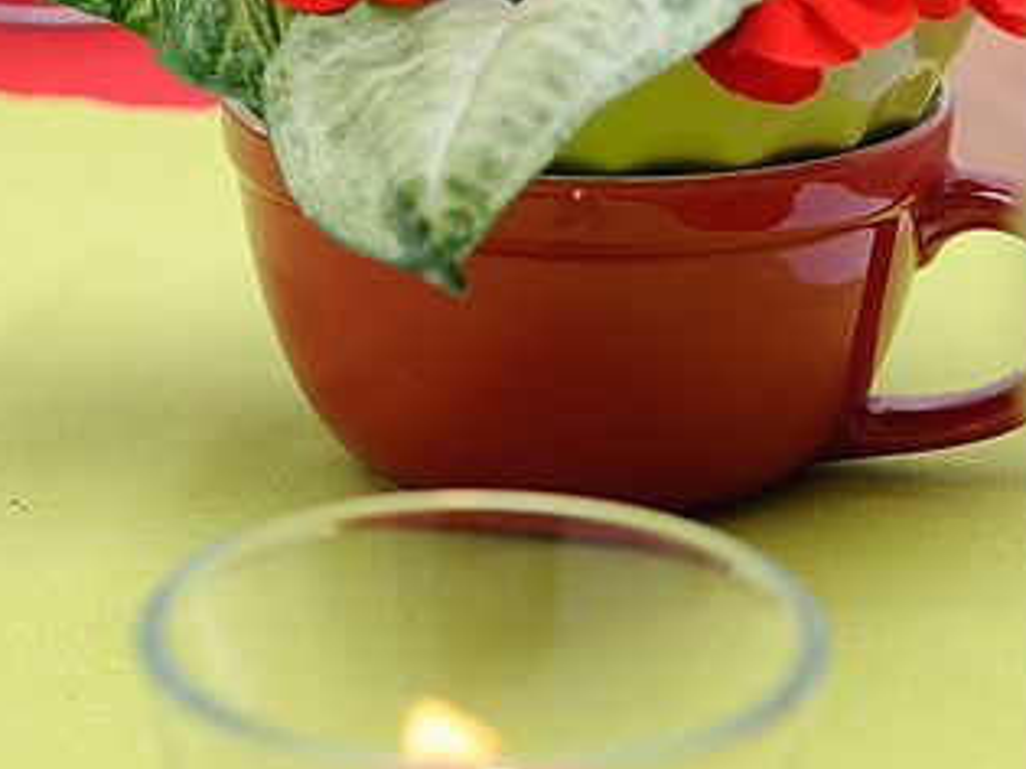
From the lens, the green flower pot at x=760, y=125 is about 0.705 m away.
